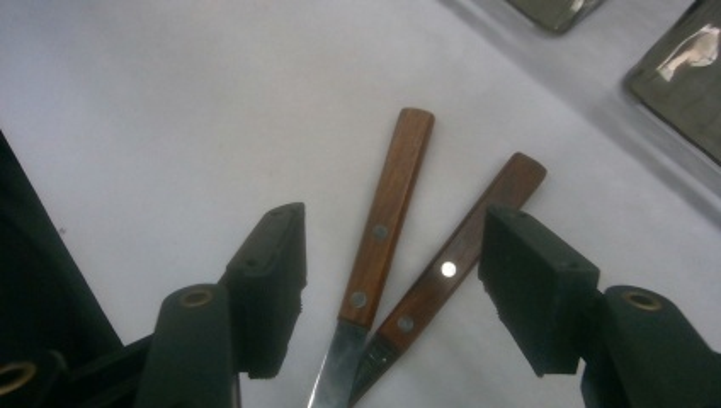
- depth reading for the spot at (210,34): 19.9 cm
- distance from camera to the spot at (116,252): 16.3 cm
- real distance the spot at (82,237) to the spot at (653,124): 26.7 cm
- line length the spot at (210,34) to the spot at (320,226): 12.6 cm
- straight-line distance the spot at (653,24) to the spot at (194,113): 23.8 cm
- camera range to the spot at (194,113): 18.4 cm
- the spot at (82,237) z-depth: 16.6 cm
